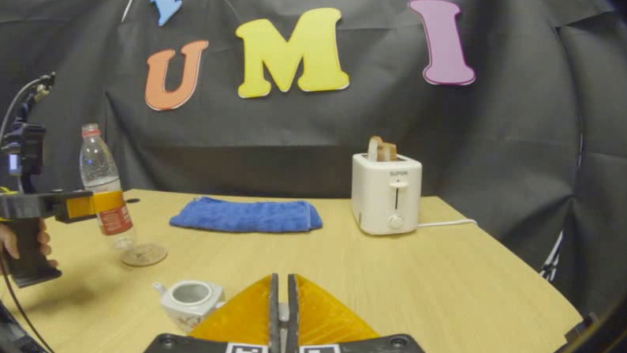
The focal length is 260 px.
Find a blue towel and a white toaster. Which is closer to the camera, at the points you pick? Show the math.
Blue towel: pixel (209, 213), depth ≈ 62.4 cm
White toaster: pixel (384, 180), depth ≈ 47.1 cm
Compare the depths: 47.1 < 62.4
Closer: white toaster
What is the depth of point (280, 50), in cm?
73.4
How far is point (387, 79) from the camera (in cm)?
61.7
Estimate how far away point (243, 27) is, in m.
0.771
